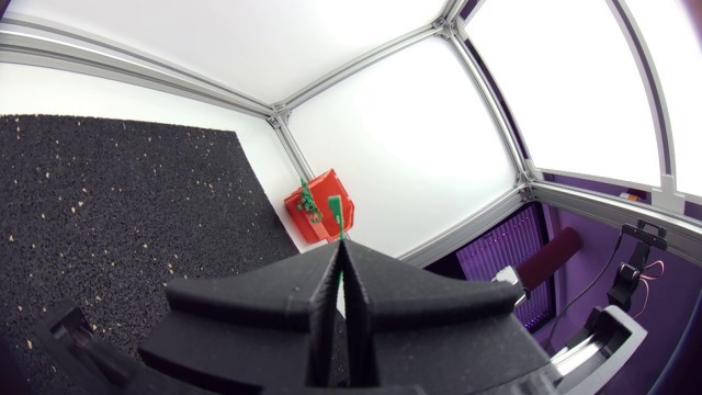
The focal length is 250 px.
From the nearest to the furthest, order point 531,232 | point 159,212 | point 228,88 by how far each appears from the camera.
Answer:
point 159,212 → point 228,88 → point 531,232

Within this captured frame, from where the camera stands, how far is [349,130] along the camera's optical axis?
2.865 ft

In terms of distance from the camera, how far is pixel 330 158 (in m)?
0.893

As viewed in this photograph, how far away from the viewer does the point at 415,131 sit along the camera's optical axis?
0.849 metres

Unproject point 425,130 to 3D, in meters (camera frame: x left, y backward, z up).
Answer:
(-0.303, -0.845, 0.176)

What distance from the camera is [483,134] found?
82.2 cm

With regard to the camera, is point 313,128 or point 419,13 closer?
point 419,13

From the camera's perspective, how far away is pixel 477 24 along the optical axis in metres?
0.619

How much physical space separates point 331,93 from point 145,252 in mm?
796

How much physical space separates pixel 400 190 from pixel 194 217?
2.370 ft

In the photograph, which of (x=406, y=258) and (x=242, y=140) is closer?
(x=242, y=140)

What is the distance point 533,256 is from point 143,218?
305.1 cm

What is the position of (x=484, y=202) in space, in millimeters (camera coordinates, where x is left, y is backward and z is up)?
(-559, -851, -91)

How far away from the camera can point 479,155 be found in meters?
0.833

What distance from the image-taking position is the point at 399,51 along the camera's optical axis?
2.678 ft

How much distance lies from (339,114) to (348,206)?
1.091ft

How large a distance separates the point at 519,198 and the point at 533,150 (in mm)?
205

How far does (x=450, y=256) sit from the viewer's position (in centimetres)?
189.0

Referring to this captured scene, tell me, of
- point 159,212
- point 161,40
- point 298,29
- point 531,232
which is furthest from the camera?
point 531,232

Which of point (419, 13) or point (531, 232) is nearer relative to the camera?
point (419, 13)

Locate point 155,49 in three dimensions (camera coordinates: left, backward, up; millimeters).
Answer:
(301, -280, 210)

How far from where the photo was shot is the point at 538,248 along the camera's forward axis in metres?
2.430

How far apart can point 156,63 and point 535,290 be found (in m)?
4.217
